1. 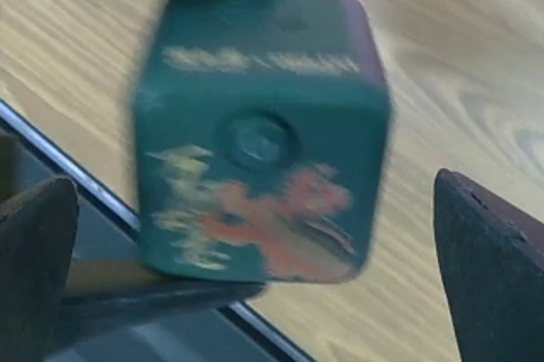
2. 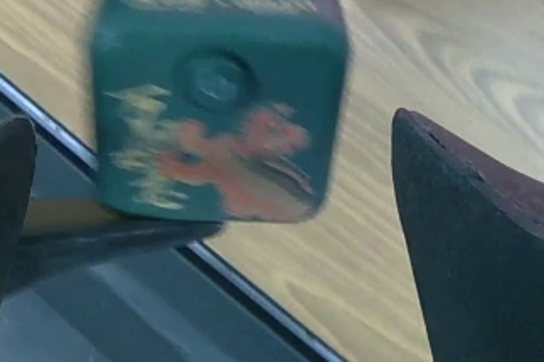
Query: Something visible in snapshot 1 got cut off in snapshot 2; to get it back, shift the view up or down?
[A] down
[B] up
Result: [B]
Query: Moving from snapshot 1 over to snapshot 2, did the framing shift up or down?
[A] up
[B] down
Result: [B]
